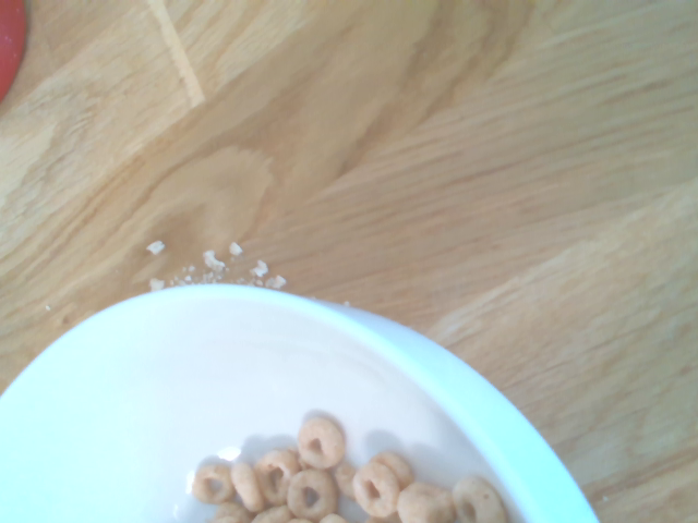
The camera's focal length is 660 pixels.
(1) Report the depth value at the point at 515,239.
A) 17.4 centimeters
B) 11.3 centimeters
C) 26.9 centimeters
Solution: A)
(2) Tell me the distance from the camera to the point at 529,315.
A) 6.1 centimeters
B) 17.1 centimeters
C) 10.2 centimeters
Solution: B)
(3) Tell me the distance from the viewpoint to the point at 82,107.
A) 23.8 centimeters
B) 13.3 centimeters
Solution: A)
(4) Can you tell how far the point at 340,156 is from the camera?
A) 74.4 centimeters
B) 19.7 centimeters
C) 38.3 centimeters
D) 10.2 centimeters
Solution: B)
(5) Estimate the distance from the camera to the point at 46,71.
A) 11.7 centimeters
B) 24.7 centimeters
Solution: B)
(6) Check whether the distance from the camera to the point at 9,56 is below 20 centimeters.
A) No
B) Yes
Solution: A)
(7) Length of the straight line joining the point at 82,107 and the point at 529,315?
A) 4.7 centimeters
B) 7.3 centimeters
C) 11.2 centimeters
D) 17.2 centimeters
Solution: D)
